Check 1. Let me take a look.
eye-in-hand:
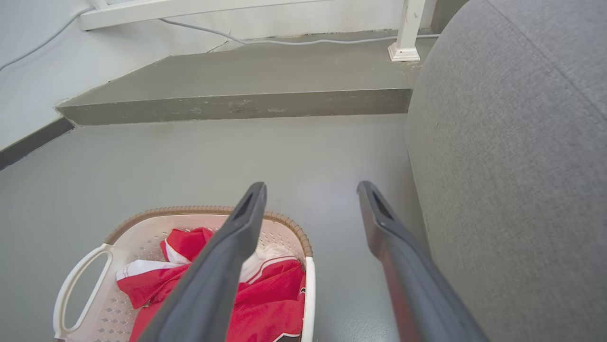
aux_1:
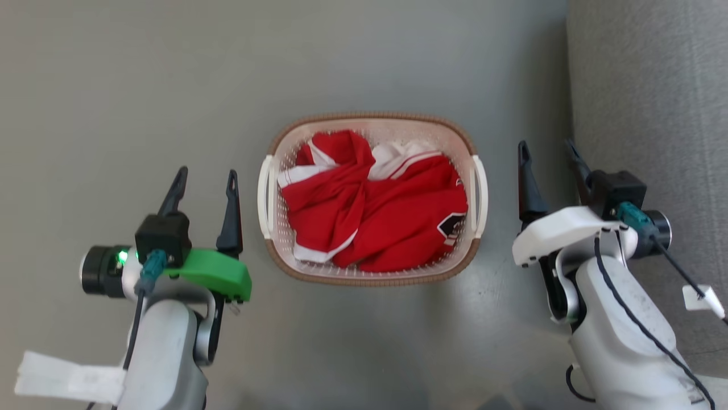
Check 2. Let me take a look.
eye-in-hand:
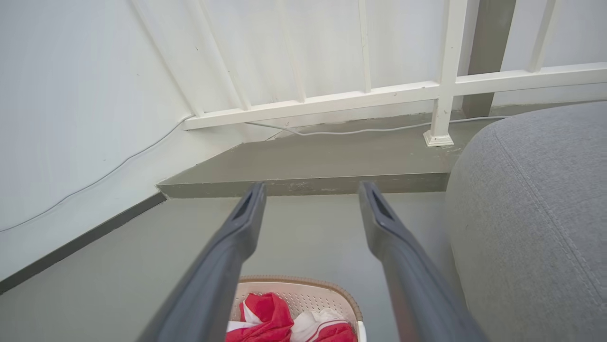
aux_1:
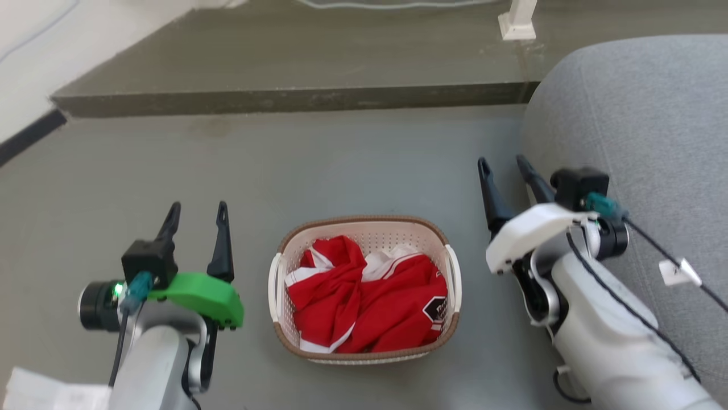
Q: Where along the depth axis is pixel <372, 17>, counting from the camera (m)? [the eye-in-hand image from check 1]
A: approximately 0.732 m
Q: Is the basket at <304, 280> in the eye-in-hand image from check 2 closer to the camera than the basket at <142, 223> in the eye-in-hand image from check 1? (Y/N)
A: N
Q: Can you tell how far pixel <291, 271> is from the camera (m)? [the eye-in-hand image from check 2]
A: approximately 0.566 m
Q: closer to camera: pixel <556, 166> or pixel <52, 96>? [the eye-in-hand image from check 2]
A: pixel <556, 166>
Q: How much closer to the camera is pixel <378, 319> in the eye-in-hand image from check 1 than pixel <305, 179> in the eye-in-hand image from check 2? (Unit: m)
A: 0.393 m
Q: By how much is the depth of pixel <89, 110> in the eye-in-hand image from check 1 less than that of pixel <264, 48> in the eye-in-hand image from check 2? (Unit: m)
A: 0.192 m
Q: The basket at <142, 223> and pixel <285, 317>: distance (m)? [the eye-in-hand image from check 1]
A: approximately 0.244 m
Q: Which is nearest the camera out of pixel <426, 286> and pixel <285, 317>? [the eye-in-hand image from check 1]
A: pixel <426, 286>
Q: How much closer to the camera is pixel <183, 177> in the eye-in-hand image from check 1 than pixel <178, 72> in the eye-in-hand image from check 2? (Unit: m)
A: 0.203 m
